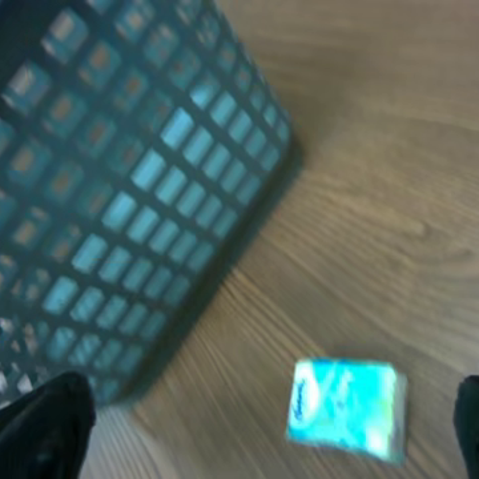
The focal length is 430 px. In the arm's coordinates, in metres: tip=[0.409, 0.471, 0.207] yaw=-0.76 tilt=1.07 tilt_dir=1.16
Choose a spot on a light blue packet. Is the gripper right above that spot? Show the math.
Light blue packet: pixel (347, 401)
Where the gripper would land: (475, 458)
Gap right in the image ≈ -0.064 m
Gap up in the image ≈ 0.033 m
Image right, in the arm's axes = (cos(yaw), sin(yaw)) = (cos(-0.76), sin(-0.76)) = (0.725, -0.689)
Image up, in the arm's axes = (-sin(yaw), cos(yaw)) = (0.689, 0.725)
Move = gap right × image right + gap up × image up = -0.064 × (0.725, -0.689) + 0.033 × (0.689, 0.725) = (-0.024, 0.068) m
New position = tip + move = (0.409, 0.471) + (-0.024, 0.068) = (0.385, 0.539) m
Length of the move = √((-0.024)² + 0.068²) = 0.072 m
Lined up (within 0.02 m)? 0.072 ≥ 0.02, so no
